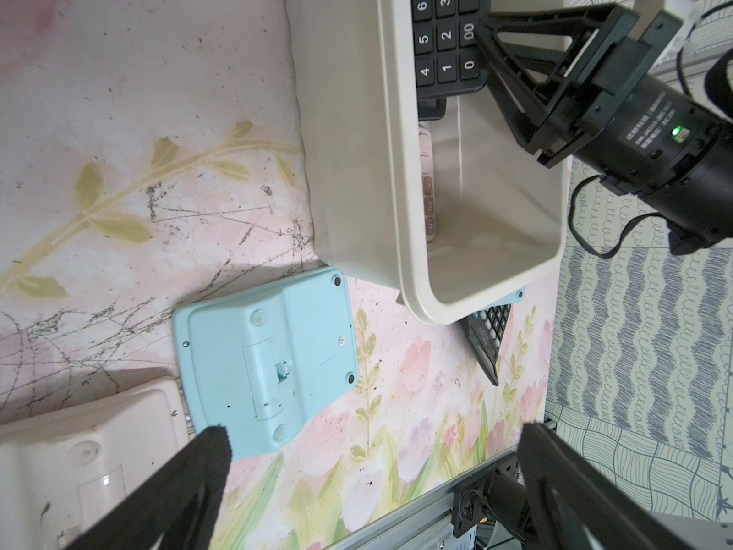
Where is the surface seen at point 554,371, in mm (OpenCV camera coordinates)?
(457, 219, 744)

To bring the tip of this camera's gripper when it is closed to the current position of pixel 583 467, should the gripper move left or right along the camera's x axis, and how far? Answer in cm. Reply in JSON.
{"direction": "right", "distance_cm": 5.0}

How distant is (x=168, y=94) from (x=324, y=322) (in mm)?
192

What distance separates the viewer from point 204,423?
230mm

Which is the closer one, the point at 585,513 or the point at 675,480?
the point at 585,513

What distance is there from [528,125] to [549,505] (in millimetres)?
241

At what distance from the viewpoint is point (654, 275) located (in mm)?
614

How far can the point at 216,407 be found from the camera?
229mm

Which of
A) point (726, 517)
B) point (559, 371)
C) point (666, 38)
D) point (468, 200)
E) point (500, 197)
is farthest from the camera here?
point (559, 371)

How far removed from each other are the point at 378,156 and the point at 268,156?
0.12m

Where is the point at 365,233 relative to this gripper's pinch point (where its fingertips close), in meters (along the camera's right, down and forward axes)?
(-0.003, -0.073, 0.098)

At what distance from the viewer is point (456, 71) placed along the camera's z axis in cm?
24.7

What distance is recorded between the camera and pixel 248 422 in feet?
0.76

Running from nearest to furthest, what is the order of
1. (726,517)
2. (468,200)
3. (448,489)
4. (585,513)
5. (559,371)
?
(585,513)
(468,200)
(448,489)
(726,517)
(559,371)

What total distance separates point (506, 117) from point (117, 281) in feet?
1.00

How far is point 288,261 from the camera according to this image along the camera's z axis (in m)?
0.27

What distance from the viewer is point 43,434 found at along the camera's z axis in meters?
0.17

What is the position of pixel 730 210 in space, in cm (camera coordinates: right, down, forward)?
(22.1, -3.7, 18.0)

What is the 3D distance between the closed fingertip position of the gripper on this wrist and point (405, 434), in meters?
0.32

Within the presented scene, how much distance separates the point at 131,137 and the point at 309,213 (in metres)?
0.13

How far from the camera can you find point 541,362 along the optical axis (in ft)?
2.12

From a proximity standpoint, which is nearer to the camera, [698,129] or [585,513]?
[585,513]

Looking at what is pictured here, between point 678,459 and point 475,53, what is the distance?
77.1 cm

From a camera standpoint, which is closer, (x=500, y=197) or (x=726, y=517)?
(x=500, y=197)

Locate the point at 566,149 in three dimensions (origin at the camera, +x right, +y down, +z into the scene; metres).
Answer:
(0.139, -0.081, 0.208)

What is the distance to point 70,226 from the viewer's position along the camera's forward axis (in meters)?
0.18

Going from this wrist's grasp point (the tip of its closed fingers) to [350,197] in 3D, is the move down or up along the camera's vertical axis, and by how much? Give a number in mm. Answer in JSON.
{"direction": "up", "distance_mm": 96}
